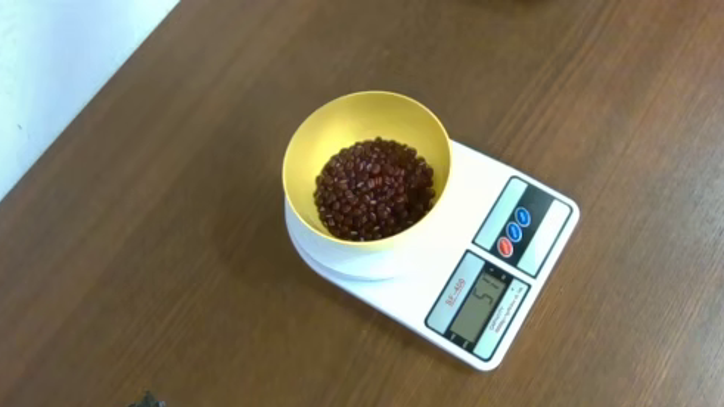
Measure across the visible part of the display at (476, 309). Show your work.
Real span ≈ 5.1 cm
Opposite edges: (462, 335), (494, 278)
Span in the image = sqrt((494 - 462)^2 + (335 - 278)^2) = 65 px
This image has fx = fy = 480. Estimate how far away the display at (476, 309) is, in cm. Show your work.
Depth = focal length * real span / span in the image = 480 * 5.1 / 65 = 37.7 cm
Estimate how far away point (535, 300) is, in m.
0.372
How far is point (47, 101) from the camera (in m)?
0.459
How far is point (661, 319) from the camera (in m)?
0.356
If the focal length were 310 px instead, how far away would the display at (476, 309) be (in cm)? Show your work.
Depth = focal length * real span / span in the image = 310 * 5.1 / 65 = 24.3 cm
